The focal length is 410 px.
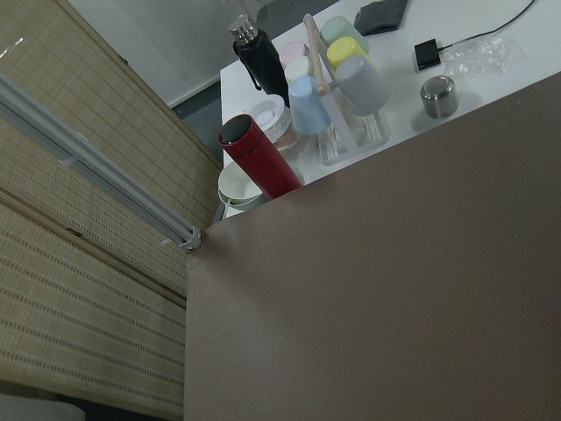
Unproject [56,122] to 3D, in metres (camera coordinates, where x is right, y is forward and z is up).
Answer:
(-0.268, 0.487, 0.108)

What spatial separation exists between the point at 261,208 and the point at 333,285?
0.623 ft

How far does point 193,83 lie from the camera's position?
103.68 inches

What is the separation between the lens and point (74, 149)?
0.506 metres

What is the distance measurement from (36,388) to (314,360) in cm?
91.0

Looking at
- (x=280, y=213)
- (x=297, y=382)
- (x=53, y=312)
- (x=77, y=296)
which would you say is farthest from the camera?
(x=77, y=296)

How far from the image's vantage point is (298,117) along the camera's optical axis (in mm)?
743

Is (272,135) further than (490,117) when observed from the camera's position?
Yes

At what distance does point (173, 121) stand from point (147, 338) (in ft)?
3.138

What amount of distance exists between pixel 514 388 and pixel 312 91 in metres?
0.523

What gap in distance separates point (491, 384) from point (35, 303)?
3.545 ft

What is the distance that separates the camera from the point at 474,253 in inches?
17.52

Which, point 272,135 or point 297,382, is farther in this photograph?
point 272,135

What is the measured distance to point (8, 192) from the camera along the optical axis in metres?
1.065

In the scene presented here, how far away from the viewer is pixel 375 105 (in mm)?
719

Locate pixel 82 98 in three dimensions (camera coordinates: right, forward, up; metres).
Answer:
(-0.694, 1.427, 0.400)

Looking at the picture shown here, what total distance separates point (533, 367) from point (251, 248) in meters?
0.373

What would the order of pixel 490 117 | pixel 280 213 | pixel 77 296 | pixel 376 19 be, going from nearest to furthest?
pixel 490 117
pixel 280 213
pixel 376 19
pixel 77 296

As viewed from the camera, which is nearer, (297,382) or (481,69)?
(297,382)

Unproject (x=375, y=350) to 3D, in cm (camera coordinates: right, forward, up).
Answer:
(10.2, 44.1, -14.9)

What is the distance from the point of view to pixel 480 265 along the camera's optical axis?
43.5cm

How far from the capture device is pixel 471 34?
2.631 ft

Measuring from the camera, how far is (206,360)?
540mm
